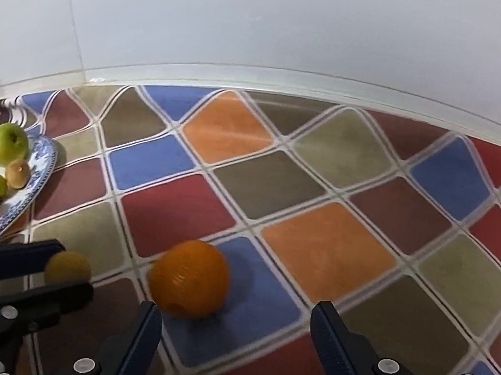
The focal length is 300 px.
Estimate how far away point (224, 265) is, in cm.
14.1
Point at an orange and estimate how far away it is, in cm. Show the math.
Pixel: (189, 280)
Edge pixels: (178, 244), (199, 317)
Apparent span = √((199 − 178)² + (317 − 244)²) = 76 px
Real span ≈ 3.7 cm
Depth = focal length × real span / apparent span = 300 × 3.7 / 76 = 14.6 cm
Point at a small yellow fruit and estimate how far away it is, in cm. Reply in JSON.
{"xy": [66, 264], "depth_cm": 13.5}
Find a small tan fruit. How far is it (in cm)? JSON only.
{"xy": [17, 172], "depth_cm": 22.2}
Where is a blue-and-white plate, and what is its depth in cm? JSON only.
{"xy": [42, 158], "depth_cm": 25.4}
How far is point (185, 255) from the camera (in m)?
0.139
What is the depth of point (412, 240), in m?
0.187
